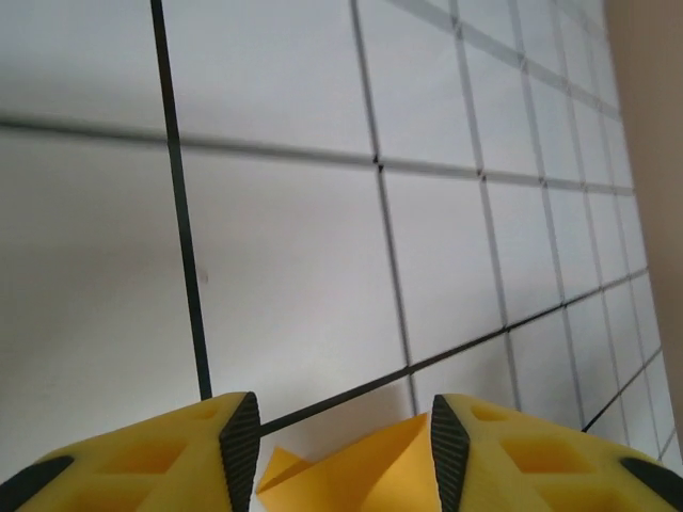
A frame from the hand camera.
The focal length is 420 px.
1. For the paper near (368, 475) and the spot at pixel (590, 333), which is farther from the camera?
When the paper near (368, 475) and the spot at pixel (590, 333) are compared by camera distance, the farther is the spot at pixel (590, 333).
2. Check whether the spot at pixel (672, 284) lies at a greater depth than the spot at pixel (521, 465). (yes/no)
Yes.
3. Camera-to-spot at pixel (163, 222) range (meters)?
From the look of it, the spot at pixel (163, 222) is 0.132 metres from the camera.
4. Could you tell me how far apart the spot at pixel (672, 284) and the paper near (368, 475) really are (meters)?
The Euclidean distance from the spot at pixel (672, 284) to the paper near (368, 475) measures 0.597 metres.
